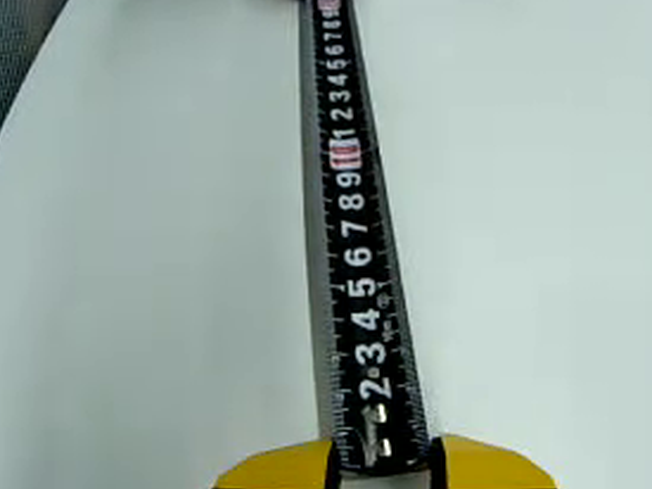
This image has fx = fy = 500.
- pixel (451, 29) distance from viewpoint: 8.5 in
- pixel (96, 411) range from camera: 5.7 in
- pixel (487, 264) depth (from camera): 6.2 in
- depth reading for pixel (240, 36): 8.9 in
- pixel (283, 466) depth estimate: 3.6 in
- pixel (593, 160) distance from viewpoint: 6.8 in
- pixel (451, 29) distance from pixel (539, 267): 5.0 in
